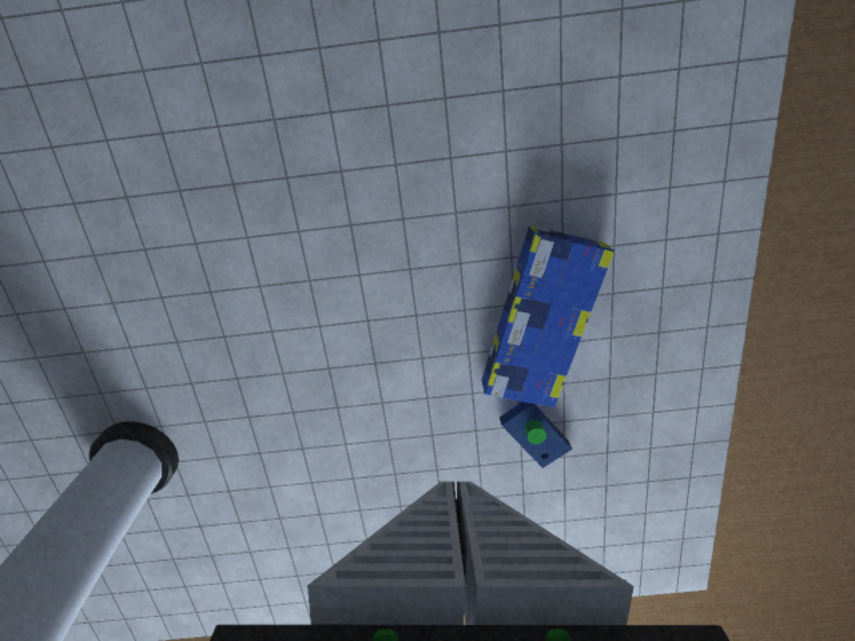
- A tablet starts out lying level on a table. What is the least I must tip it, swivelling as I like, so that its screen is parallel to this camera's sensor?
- 24 deg
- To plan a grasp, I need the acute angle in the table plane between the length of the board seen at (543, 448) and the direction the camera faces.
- 38 deg
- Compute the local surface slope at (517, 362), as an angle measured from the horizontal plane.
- 0 deg
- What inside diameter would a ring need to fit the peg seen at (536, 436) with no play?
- 2.0 centimetres
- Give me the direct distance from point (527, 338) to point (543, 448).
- 14.7 centimetres
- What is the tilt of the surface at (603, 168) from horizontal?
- 0 deg
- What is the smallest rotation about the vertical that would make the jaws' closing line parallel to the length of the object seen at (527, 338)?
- 78 deg
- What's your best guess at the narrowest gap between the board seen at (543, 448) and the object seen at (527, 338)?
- 1.0 centimetres
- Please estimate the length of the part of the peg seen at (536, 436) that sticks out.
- 1.5 centimetres
